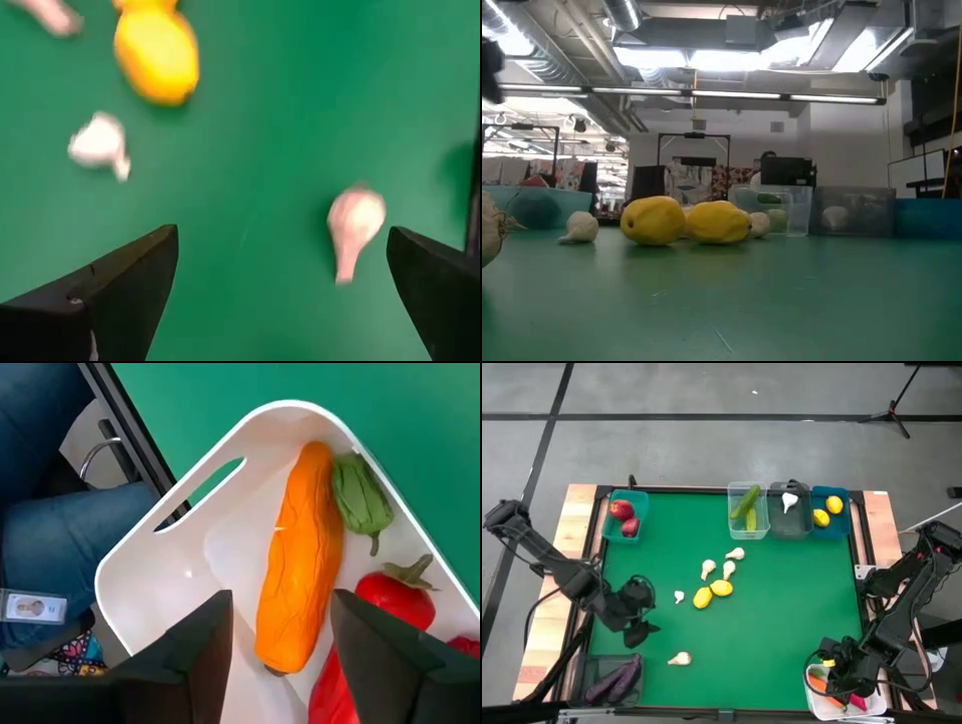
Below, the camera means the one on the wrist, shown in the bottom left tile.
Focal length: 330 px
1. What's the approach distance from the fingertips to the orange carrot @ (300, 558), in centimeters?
6.0 centimeters
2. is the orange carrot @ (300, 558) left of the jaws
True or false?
False
